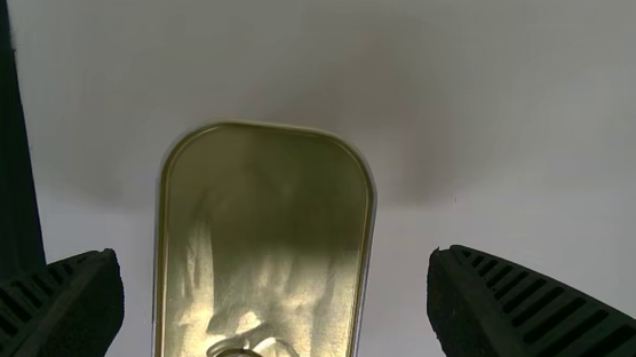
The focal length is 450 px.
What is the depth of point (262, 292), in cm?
12.2
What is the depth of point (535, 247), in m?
0.168
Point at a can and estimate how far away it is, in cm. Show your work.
Pixel: (267, 215)
Edges: (156, 288), (360, 311)
Size in pixels = √((360 - 156)² + (311 - 288)²) = 205 px
True size ≈ 5.6 cm
Depth = focal length × true size / size in pixels = 450 × 5.6 / 205 = 12.3 cm
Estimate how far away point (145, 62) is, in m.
0.155
